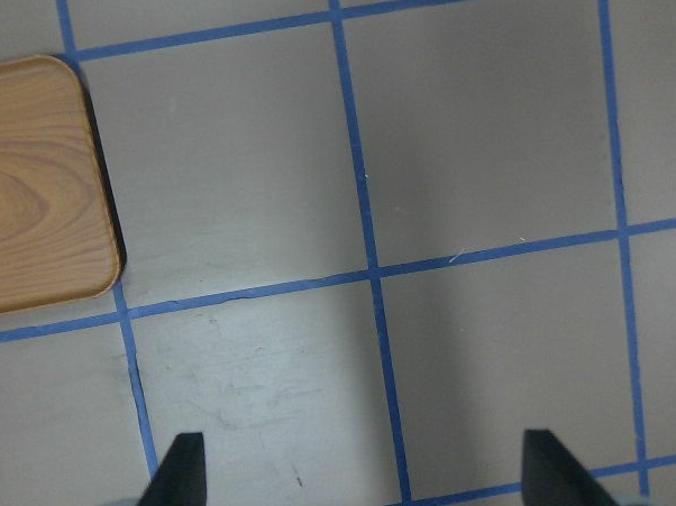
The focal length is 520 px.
the wooden tray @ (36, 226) L/R of the jaws: left
gripper advance to level with the wooden tray: 32 cm
Vertical direction from the gripper axis to the wooden tray in wrist view: up
